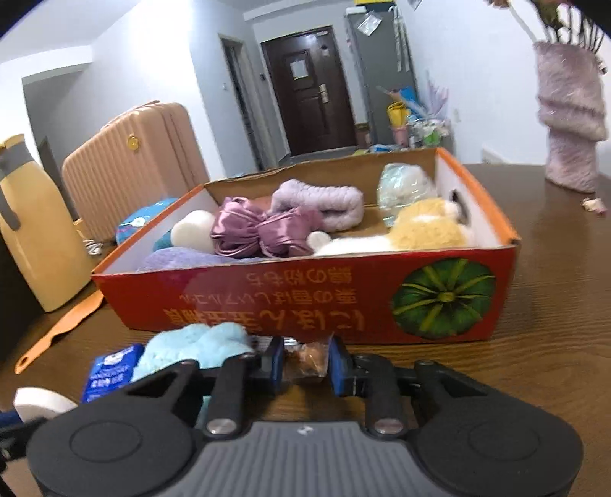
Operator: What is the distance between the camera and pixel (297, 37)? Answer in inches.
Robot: It's 130.5 in away.
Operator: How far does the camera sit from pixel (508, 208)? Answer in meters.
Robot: Looks like 0.280 m.
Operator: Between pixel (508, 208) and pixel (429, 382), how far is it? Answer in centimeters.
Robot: It's about 31.8 cm.
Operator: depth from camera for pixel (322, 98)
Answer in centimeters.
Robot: That's 390.5 cm.
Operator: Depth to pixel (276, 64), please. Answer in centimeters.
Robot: Estimated at 365.7 cm.
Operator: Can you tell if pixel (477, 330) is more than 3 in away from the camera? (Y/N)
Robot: Y.
